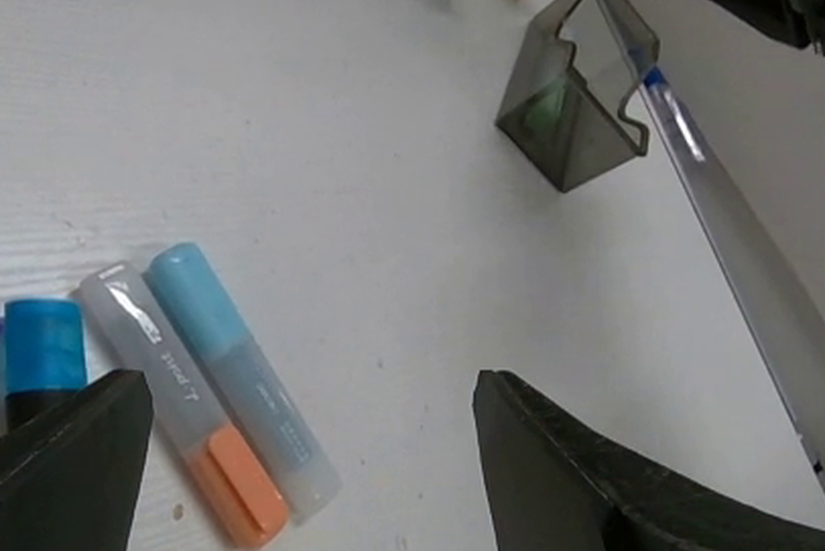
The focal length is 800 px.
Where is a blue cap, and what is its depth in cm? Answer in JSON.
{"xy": [183, 281], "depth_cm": 30.7}
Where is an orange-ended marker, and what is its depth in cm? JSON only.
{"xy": [228, 474], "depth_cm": 29.0}
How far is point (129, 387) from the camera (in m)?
0.137
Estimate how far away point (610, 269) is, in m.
0.562
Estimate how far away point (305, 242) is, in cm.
38.0
